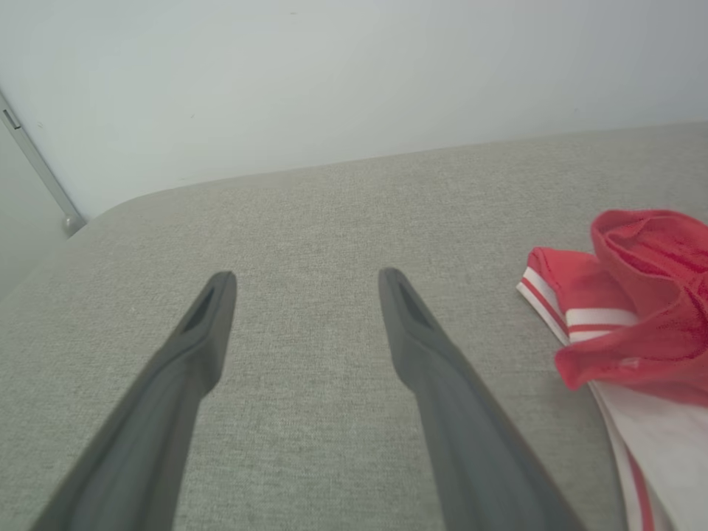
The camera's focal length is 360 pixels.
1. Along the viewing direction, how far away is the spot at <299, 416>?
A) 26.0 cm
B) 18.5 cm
B) 18.5 cm
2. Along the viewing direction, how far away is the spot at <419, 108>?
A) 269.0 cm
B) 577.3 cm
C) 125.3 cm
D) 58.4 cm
D) 58.4 cm
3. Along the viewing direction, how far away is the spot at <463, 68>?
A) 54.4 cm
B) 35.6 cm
A) 54.4 cm
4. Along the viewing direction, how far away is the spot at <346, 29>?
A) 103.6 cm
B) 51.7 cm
B) 51.7 cm
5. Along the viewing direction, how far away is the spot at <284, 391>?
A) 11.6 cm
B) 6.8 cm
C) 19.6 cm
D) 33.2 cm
C) 19.6 cm
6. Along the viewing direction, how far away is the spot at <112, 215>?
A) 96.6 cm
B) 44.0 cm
B) 44.0 cm
